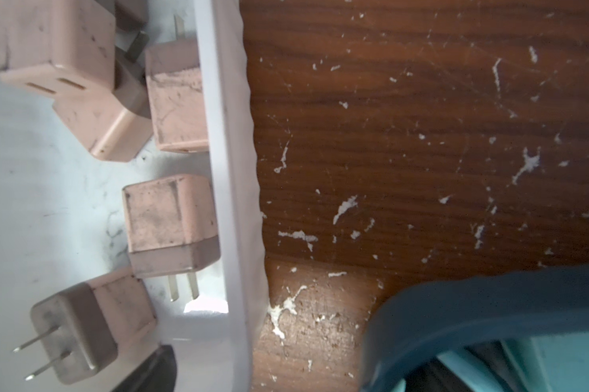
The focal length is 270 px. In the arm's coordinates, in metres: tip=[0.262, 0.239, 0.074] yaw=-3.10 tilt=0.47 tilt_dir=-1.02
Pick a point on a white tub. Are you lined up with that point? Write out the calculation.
White tub: at (5, 212)
Going straight down, the gripper lands at: (307, 300)
Offset right in the image ≈ -0.163 m
Offset up in the image ≈ 0.045 m
Image right, in the arm's axes = (cos(yaw), sin(yaw)) = (cos(-3.10), sin(-3.10)) = (-0.999, -0.042)
Image up, in the arm's axes = (-sin(yaw), cos(yaw)) = (0.042, -0.999)
Move = offset right × image right + offset up × image up = -0.163 × (-0.999, -0.042) + 0.045 × (0.042, -0.999) = (0.165, -0.038) m
Goal = tip + move = (0.262, 0.239) + (0.165, -0.038) = (0.427, 0.201) m
Distance to move = √(0.165² + (-0.038)²) = 0.169 m
Lined up (within 0.02 m)? 0.169 ≥ 0.02, so no
